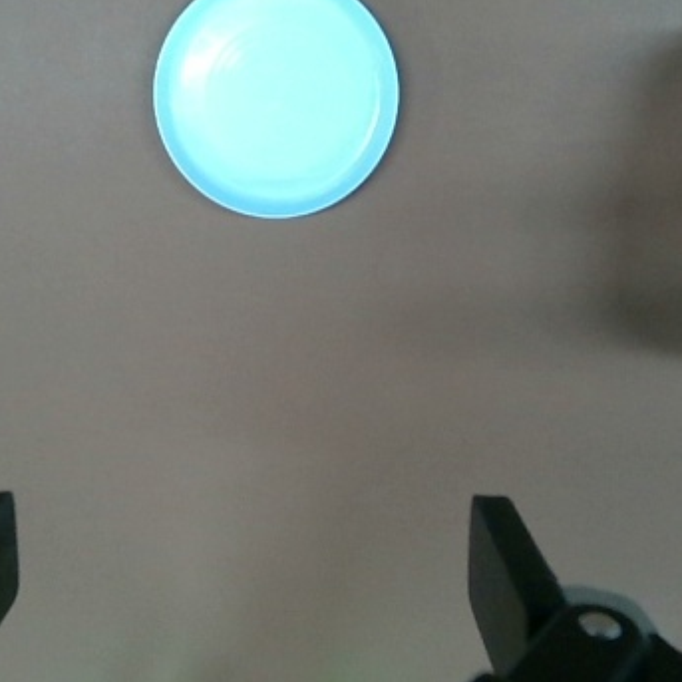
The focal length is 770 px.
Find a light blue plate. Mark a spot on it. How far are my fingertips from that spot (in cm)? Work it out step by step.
Where the fingertips would meet: at (242, 538), depth ≈ 16.4 cm
Light blue plate: at (277, 80), depth ≈ 58.8 cm
Forward = object depth − fingertip depth = 58.8 − 16.4 = 42.4 cm
Right of the fingertips ≈ 0.0 cm
Down from the fingertips ≈ -18.9 cm
Straight-line distance = √(forward² + right² + down²) = √(42.4² + 0.0² + (-18.9)²) = 46.4 cm
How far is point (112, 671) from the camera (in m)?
0.702
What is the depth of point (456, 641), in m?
0.680
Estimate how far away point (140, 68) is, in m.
0.599
